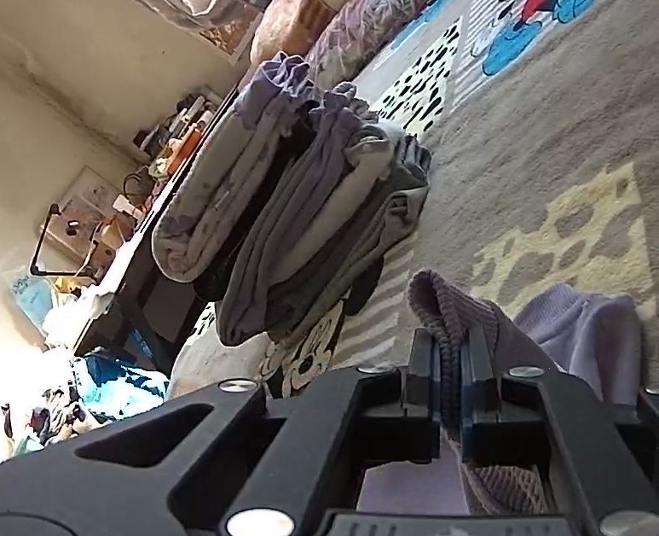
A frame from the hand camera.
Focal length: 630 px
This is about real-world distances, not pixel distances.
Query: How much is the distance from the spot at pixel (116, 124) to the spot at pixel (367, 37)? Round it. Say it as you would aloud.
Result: one hundred forty-six centimetres
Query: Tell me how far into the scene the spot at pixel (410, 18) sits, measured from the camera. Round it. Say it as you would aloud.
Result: one hundred twenty-two centimetres
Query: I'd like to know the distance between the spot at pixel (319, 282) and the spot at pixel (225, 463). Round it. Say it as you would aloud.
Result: fifty-seven centimetres
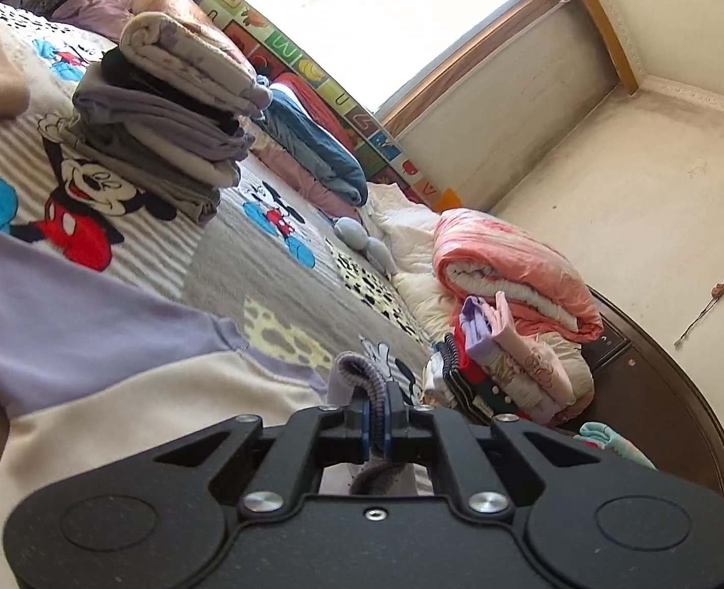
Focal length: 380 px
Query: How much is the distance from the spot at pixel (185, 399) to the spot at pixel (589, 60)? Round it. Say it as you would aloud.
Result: two hundred sixty-two centimetres
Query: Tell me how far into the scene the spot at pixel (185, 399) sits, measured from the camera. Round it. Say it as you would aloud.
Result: twenty-four centimetres
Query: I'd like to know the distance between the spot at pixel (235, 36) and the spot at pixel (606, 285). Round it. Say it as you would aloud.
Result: one hundred ninety centimetres
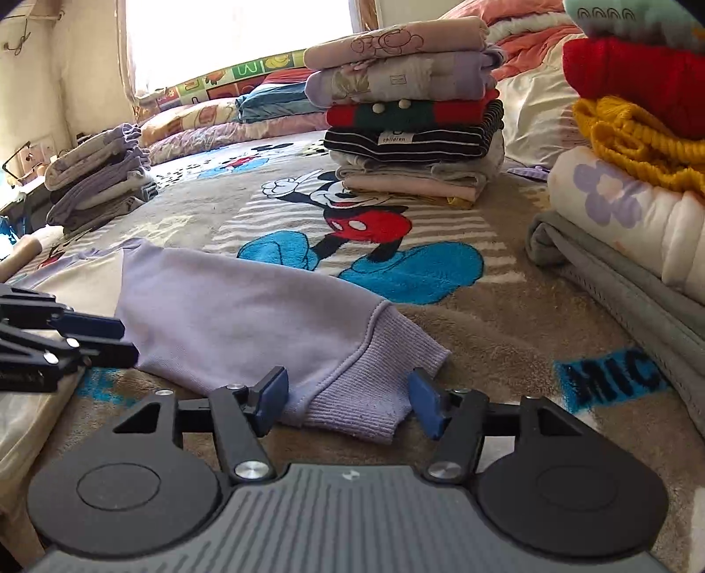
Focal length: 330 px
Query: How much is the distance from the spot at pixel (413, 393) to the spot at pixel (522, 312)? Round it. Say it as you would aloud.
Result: eleven centimetres
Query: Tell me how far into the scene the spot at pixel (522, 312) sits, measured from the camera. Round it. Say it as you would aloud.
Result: eighteen centimetres
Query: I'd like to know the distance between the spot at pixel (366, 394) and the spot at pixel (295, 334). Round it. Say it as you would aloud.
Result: six centimetres
